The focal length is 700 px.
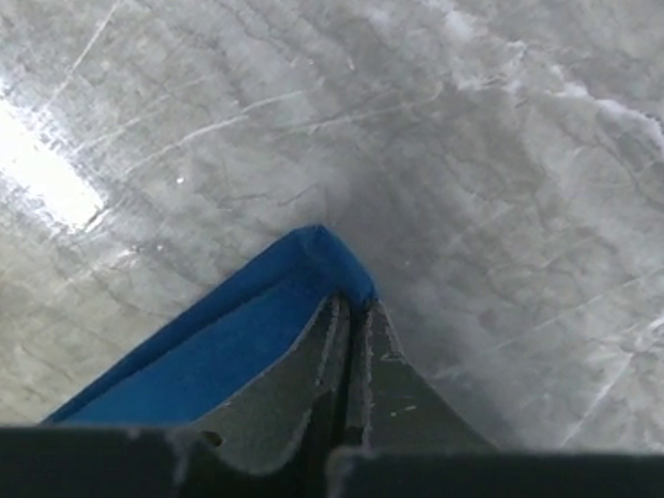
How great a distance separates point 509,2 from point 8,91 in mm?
124

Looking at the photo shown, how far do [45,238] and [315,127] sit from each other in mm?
74

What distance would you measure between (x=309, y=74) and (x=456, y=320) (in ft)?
0.260

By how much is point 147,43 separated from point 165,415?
10.3 cm

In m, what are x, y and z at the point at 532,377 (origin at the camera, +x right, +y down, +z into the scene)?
(0.060, 0.038, 0.205)

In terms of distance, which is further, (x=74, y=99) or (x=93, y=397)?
(x=93, y=397)

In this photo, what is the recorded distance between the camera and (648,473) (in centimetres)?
3.2

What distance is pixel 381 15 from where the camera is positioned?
0.170 m

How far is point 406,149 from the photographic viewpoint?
181 millimetres

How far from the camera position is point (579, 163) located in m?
0.185

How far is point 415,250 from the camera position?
19.0cm

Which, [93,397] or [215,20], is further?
[93,397]

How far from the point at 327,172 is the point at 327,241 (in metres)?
0.019

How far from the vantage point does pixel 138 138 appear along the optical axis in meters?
0.176

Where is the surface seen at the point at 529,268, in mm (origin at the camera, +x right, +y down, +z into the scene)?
(56, 6, 194)

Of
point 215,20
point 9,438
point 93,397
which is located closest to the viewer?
point 9,438

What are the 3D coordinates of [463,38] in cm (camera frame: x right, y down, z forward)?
(3.3, -5.3, 17.3)

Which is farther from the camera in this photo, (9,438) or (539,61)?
(539,61)

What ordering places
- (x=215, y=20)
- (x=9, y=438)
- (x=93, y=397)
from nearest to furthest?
1. (x=9, y=438)
2. (x=215, y=20)
3. (x=93, y=397)

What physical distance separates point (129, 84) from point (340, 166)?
2.17 inches

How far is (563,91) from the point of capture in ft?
0.586

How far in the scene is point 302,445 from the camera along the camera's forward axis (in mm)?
76

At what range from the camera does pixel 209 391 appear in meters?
0.204
